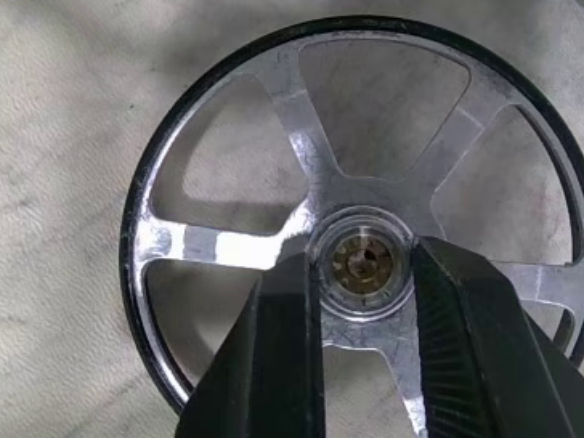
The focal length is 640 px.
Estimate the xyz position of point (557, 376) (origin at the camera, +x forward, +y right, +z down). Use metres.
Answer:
(0.068, 0.029, 0.017)

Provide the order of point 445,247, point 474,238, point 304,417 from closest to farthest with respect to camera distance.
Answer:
point 304,417
point 445,247
point 474,238

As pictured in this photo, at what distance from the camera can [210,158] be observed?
0.404 feet

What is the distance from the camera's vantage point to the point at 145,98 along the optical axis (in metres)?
0.119

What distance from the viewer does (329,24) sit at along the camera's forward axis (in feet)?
0.370

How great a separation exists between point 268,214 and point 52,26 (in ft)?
0.172

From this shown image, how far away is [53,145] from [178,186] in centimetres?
2.4

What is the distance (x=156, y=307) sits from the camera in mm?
119

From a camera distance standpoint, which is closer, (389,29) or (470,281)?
(470,281)

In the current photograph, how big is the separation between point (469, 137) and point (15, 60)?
0.268 feet

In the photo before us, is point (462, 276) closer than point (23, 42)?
Yes

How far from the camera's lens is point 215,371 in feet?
0.237

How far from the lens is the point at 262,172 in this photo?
12.5cm

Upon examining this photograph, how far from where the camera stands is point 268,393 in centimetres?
6.7

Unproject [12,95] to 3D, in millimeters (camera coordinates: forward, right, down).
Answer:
(112, -49, -22)

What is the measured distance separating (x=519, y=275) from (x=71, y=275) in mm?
81

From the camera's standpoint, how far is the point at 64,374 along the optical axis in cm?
11.1

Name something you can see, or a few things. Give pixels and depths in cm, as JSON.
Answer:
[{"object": "spoked rotor", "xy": [358, 252], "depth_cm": 10.7}]
